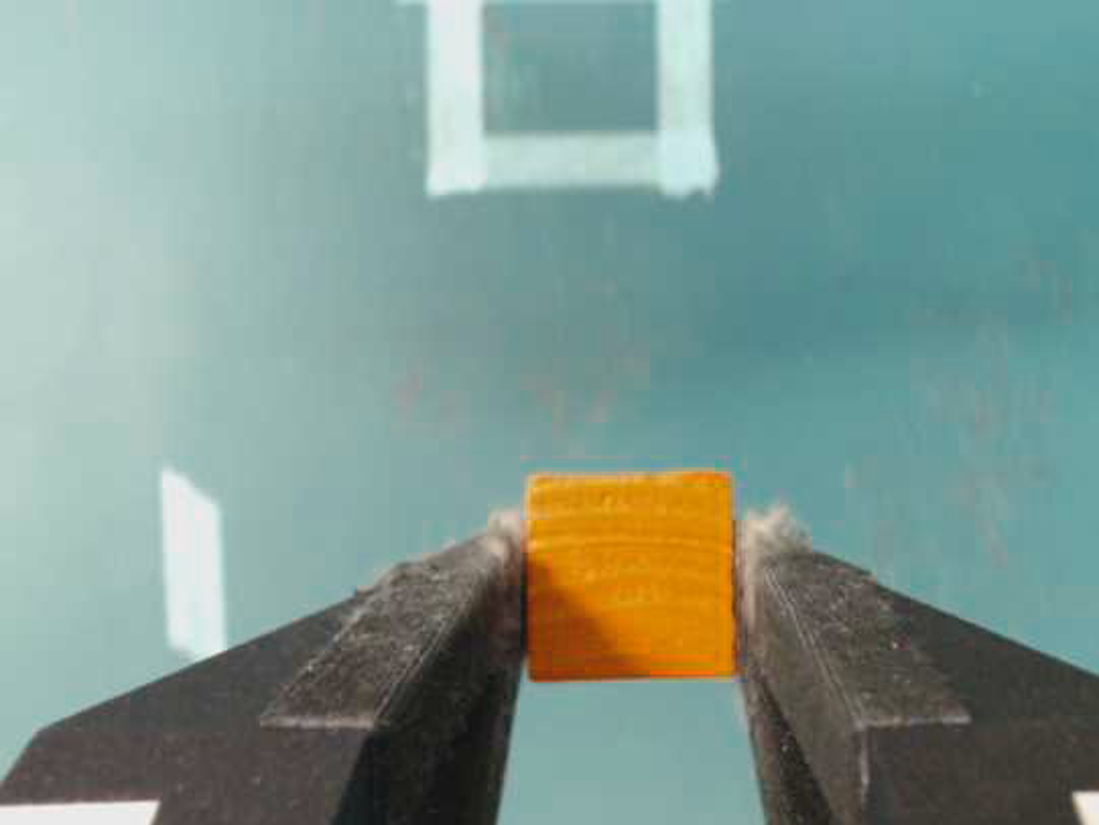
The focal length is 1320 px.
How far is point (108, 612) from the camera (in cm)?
28.8
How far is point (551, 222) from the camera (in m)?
0.303
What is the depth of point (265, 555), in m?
0.291
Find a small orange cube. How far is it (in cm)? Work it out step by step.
Position in the image: (628, 574)
Edge pixels: (525, 578), (737, 573)
Span in pixels = √((737 − 525)² + (578 − 573)²) = 212 px
Real span ≈ 2.2 cm
Distance from the camera = focal length × real span / span in pixels = 1320 × 2.2 / 212 = 13.7 cm
